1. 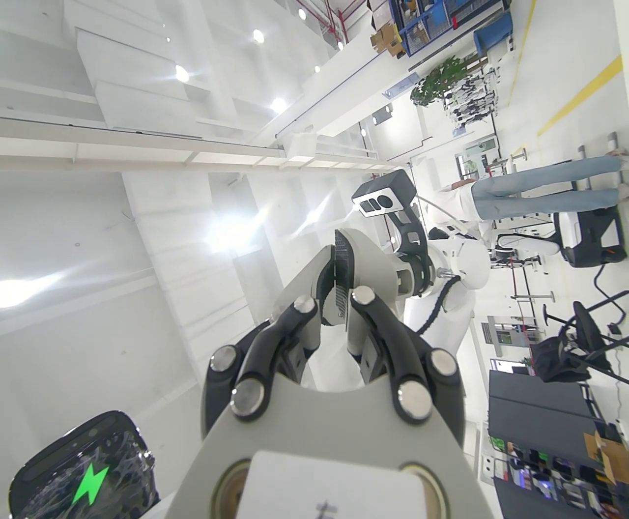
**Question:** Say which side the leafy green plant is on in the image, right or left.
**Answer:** right

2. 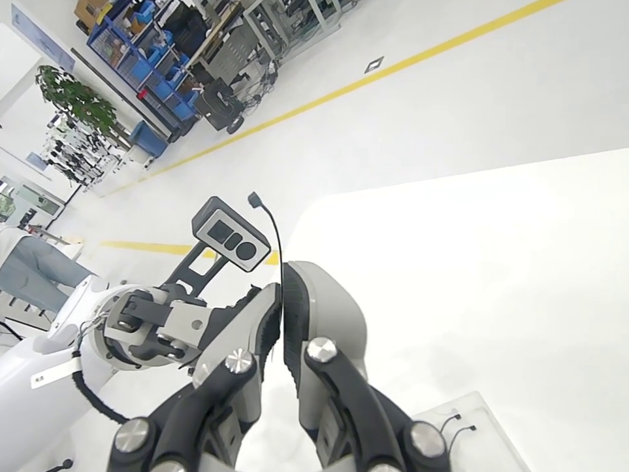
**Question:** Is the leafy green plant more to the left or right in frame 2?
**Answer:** left

